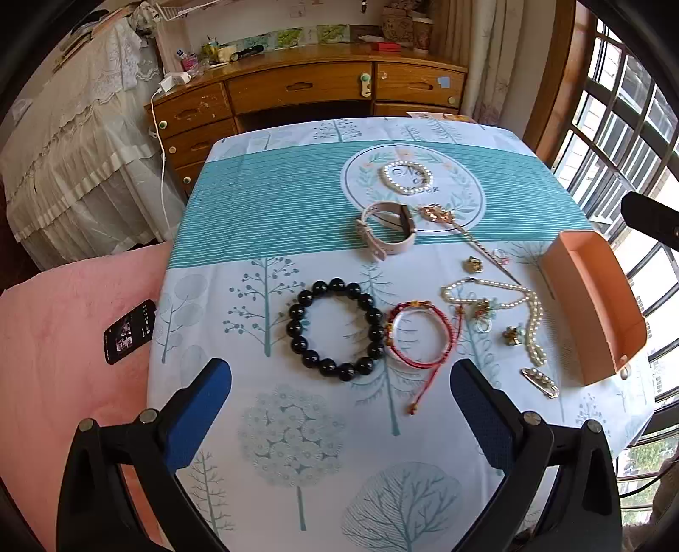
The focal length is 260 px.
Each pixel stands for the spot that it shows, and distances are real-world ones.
Estimate the distance that separates the point at x=475, y=457 and the point at x=367, y=271.
20.4 centimeters
What distance is the point at x=367, y=271 from the camera at?
25.7 centimeters
Which is further into the scene, the point at x=531, y=154 or the point at x=521, y=206?
the point at x=531, y=154
